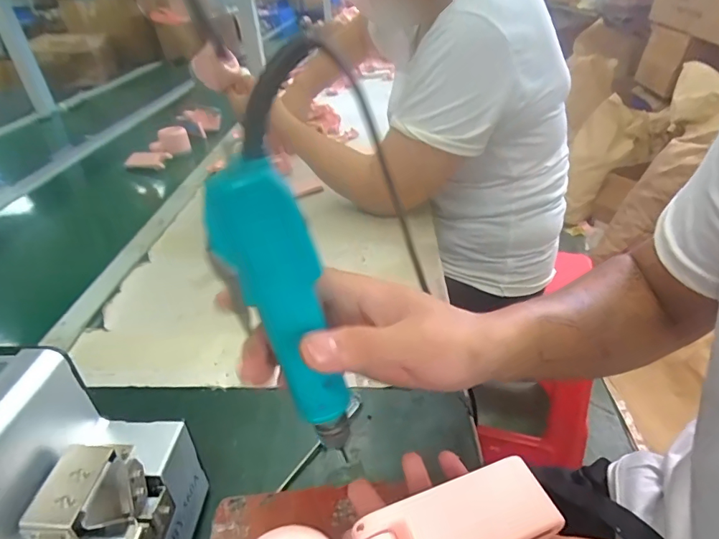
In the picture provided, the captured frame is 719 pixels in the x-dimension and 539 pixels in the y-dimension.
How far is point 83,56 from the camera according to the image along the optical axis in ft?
5.42

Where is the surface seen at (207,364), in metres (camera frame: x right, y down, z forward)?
(-0.151, 0.095, 0.439)

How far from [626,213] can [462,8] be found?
4.527 feet

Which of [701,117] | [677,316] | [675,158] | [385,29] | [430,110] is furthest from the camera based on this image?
[701,117]

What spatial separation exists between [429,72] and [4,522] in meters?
0.55

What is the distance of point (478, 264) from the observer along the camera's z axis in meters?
0.73

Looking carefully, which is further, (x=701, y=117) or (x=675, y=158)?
(x=701, y=117)

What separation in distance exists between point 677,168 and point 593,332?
1.33 m

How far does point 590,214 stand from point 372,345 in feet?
6.89

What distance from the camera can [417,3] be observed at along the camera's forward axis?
71.4 centimetres

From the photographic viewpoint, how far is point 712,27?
5.323 ft

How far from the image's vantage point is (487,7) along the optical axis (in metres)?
0.50

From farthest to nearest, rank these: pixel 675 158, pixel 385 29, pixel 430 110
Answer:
1. pixel 675 158
2. pixel 385 29
3. pixel 430 110

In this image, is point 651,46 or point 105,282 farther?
point 651,46

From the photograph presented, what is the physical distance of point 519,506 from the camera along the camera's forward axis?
227 mm

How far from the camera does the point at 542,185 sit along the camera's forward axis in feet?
2.22

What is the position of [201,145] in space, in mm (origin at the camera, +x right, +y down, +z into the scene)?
(-383, -299, 1066)

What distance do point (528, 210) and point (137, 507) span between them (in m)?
0.62

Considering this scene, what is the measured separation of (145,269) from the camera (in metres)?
0.58

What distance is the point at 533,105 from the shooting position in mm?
576

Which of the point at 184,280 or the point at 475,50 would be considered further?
the point at 184,280

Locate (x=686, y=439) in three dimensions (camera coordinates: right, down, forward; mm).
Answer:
(317, 165, 427)

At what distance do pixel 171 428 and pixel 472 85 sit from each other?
0.48 metres
